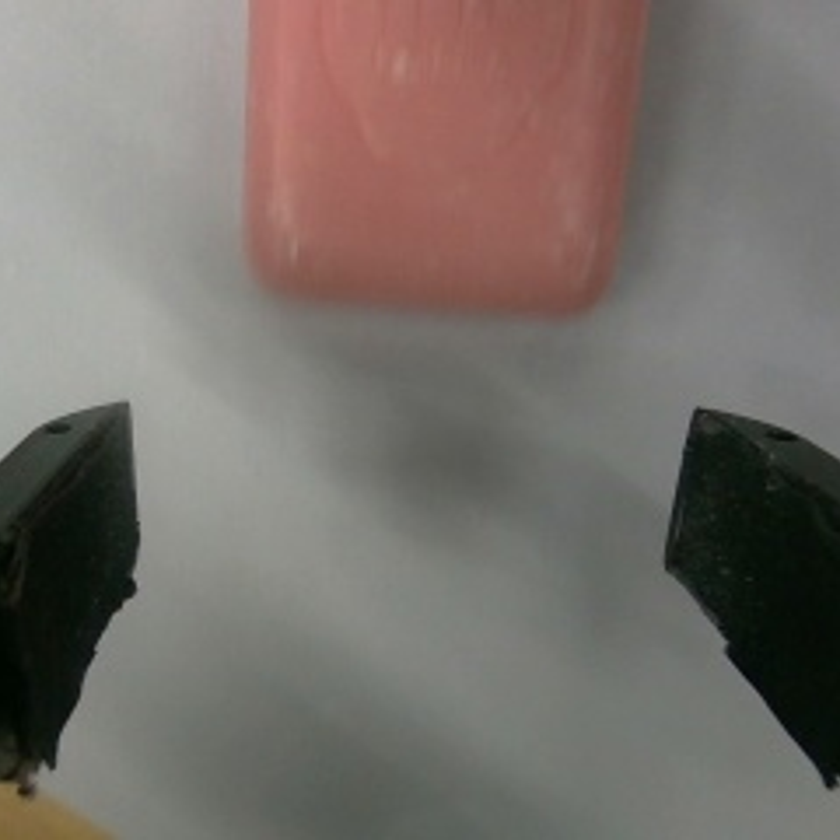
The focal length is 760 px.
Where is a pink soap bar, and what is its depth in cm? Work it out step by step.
Pixel: (439, 110)
Endpoints: (250, 155), (628, 155)
Size in the image = 628 - 250 = 378 px
Real size: about 5.1 cm
Distance = focal length * real size / size in the image = 760 * 5.1 / 378 = 10.3 cm
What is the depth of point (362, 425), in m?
0.14
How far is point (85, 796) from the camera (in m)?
0.17
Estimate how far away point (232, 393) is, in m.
0.14
